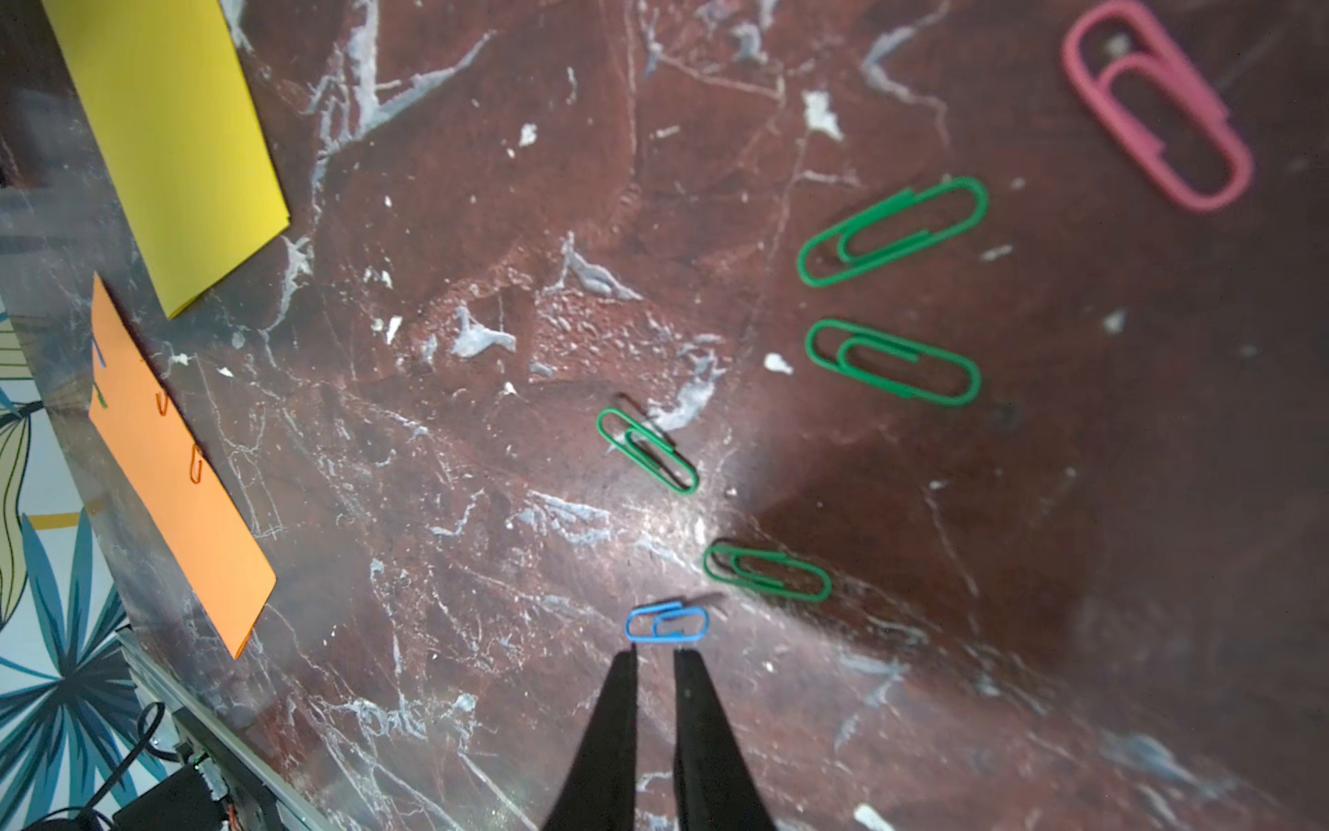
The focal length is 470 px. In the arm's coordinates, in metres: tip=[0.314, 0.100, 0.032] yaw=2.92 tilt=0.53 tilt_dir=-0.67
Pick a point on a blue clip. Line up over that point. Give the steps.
Blue clip: at (671, 610)
Going straight down, the gripper lands at: (702, 605)
Offset right in the picture: about -0.008 m
Offset up in the picture: about -0.004 m
Picture right, in the arm's axes = (cos(yaw), sin(yaw)) = (cos(2.92), sin(2.92)) = (-0.976, 0.220)
Picture up, in the arm's axes = (-sin(yaw), cos(yaw)) = (-0.220, -0.976)
Move = offset right * picture right + offset up * picture up = -0.008 * (-0.976, 0.220) + (-0.004) * (-0.220, -0.976) = (0.009, 0.002) m
New position = tip + move = (0.314, 0.100) + (0.009, 0.002) = (0.323, 0.102) m
Distance to move = sqrt(0.009^2 + 0.002^2) = 0.009 m
Lined up to begin with (within 0.02 m)? 0.009 < 0.02, so yes
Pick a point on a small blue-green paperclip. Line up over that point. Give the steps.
Small blue-green paperclip: at (869, 338)
Going straight down, the gripper lands at: (702, 605)
Offset right in the picture: about 0.032 m
Offset up in the picture: about 0.064 m
Picture right, in the arm's axes = (cos(yaw), sin(yaw)) = (cos(2.92), sin(2.92)) = (-0.976, 0.220)
Picture up, in the arm's axes = (-sin(yaw), cos(yaw)) = (-0.220, -0.976)
Move = offset right * picture right + offset up * picture up = 0.032 * (-0.976, 0.220) + 0.064 * (-0.220, -0.976) = (-0.045, -0.055) m
New position = tip + move = (0.314, 0.100) + (-0.045, -0.055) = (0.269, 0.045) m
Distance to move = sqrt((-0.045)^2 + (-0.055)^2) = 0.071 m
Lined up to begin with (within 0.02 m)? 0.071 >= 0.02, so no
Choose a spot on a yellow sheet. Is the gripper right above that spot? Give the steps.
Yellow sheet: at (149, 53)
Going straight down, the gripper lands at: (702, 605)
Offset right in the picture: about -0.237 m
Offset up in the picture: about 0.155 m
Picture right, in the arm's axes = (cos(yaw), sin(yaw)) = (cos(2.92), sin(2.92)) = (-0.976, 0.220)
Picture up, in the arm's axes = (-sin(yaw), cos(yaw)) = (-0.220, -0.976)
Move = offset right * picture right + offset up * picture up = -0.237 * (-0.976, 0.220) + 0.155 * (-0.220, -0.976) = (0.197, -0.203) m
New position = tip + move = (0.314, 0.100) + (0.197, -0.203) = (0.511, -0.103) m
Distance to move = sqrt(0.197^2 + (-0.203)^2) = 0.283 m
Lined up (within 0.02 m)? 0.283 >= 0.02, so no
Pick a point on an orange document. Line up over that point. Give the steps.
Orange document: at (131, 410)
Going straight down, the gripper lands at: (702, 605)
Offset right in the picture: about -0.408 m
Offset up in the picture: about -0.004 m
Picture right, in the arm's axes = (cos(yaw), sin(yaw)) = (cos(2.92), sin(2.92)) = (-0.976, 0.220)
Picture up, in the arm's axes = (-sin(yaw), cos(yaw)) = (-0.220, -0.976)
Move = offset right * picture right + offset up * picture up = -0.408 * (-0.976, 0.220) + (-0.004) * (-0.220, -0.976) = (0.399, -0.086) m
New position = tip + move = (0.314, 0.100) + (0.399, -0.086) = (0.713, 0.014) m
Distance to move = sqrt(0.399^2 + (-0.086)^2) = 0.408 m
Lined up to begin with (within 0.02 m)? 0.408 >= 0.02, so no
